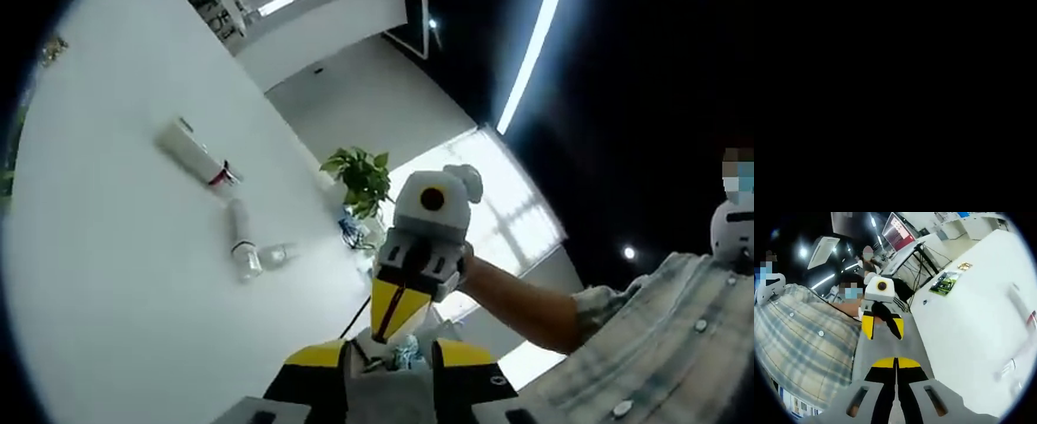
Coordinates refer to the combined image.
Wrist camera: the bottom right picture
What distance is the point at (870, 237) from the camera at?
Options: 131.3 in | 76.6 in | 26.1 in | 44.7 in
131.3 in
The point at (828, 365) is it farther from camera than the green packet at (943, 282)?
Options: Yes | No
No
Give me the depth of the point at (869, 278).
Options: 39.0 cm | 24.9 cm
24.9 cm
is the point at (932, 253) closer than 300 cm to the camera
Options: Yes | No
Yes
